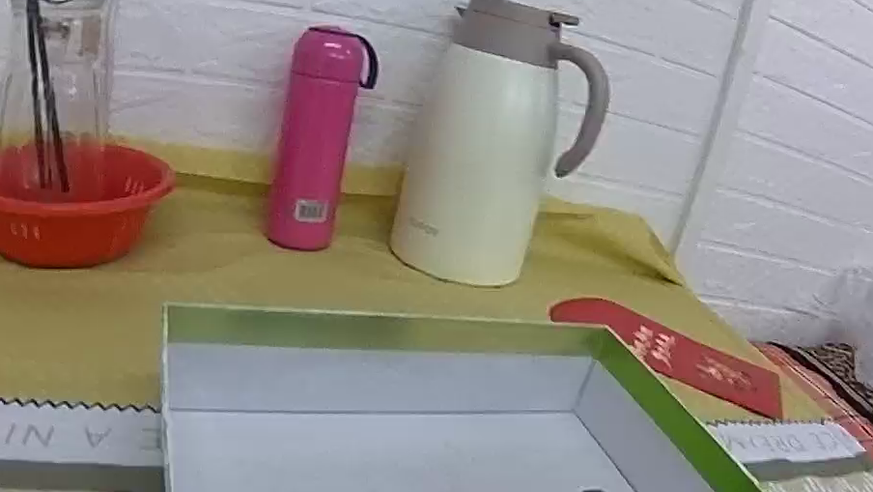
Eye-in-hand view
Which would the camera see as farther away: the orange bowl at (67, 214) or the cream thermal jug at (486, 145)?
the cream thermal jug
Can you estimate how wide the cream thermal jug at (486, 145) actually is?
14.6 cm
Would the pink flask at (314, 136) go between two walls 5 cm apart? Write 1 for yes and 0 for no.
0
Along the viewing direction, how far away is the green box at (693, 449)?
36.7 cm
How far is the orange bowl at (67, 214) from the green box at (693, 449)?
43.5 cm
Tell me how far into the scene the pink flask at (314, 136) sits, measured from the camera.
60.7 cm
